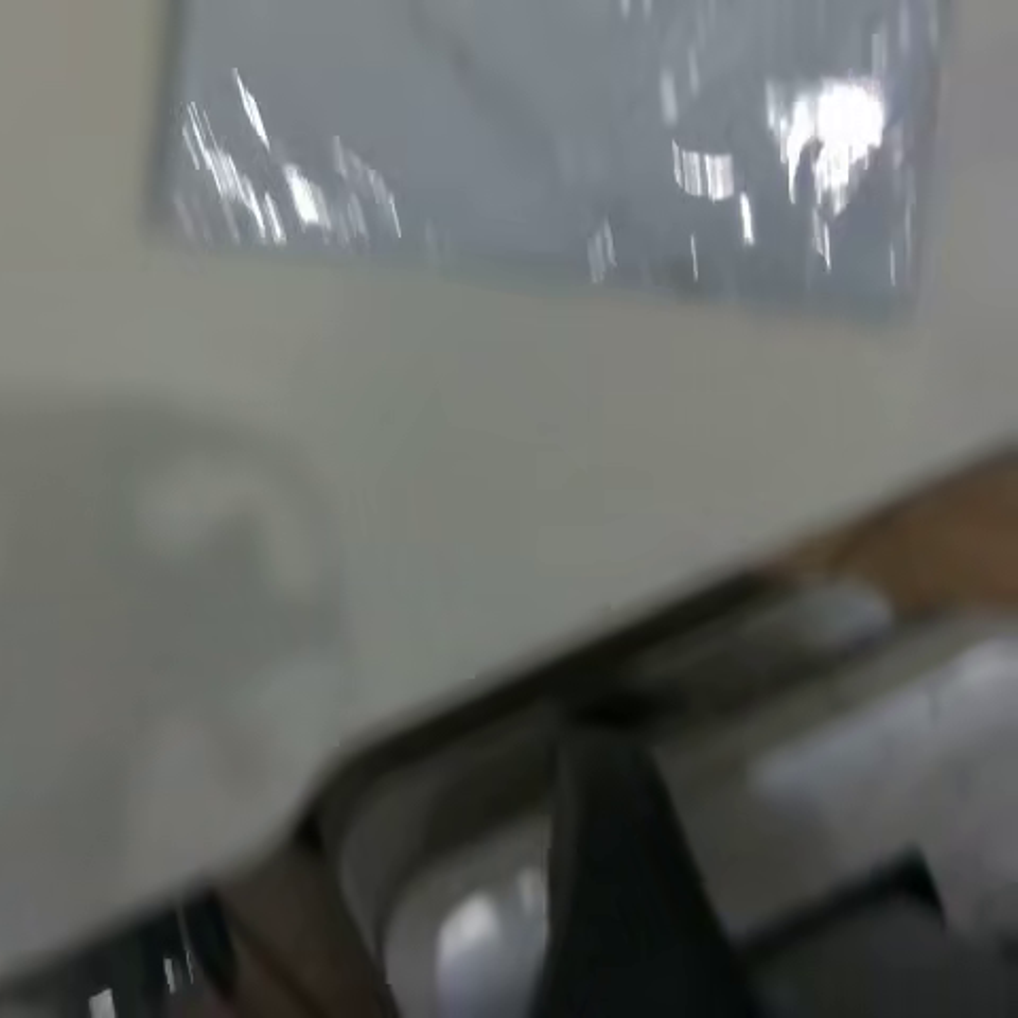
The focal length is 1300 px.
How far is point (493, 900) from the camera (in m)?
0.89
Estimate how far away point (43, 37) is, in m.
0.47
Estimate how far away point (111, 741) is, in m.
0.49
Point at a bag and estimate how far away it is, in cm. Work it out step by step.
Position in the image: (552, 147)
Edge pixels: (161, 84), (929, 161)
Size in the image = √((929 − 161)² + (161 − 84)²) = 772 px
True size ≈ 32.9 cm
Distance from the camera = focal length × true size ÷ size in the image = 1300 × 32.9 ÷ 772 = 55.4 cm
